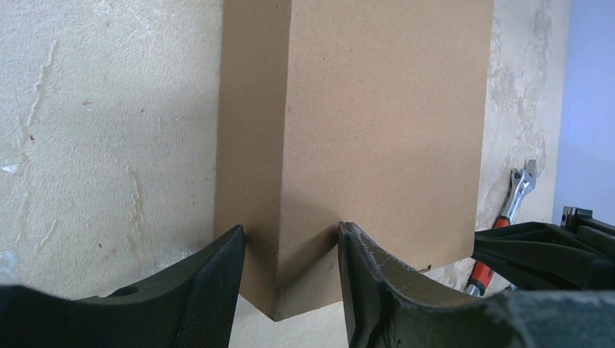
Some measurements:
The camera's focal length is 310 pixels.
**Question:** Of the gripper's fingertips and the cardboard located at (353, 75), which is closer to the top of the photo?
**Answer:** the cardboard located at (353, 75)

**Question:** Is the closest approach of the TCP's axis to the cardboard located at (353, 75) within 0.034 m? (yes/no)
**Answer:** no

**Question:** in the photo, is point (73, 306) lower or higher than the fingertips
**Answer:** lower

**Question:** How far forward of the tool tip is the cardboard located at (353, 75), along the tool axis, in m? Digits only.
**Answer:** 0.051

